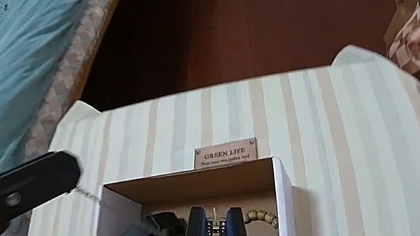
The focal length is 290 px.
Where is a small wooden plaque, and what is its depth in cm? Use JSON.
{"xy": [227, 154], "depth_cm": 32.4}
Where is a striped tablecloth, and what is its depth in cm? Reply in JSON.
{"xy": [358, 199], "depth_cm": 24.5}
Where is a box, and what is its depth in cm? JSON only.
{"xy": [286, 199], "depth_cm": 21.4}
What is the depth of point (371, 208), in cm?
23.6
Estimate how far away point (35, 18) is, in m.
0.57
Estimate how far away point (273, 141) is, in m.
0.31
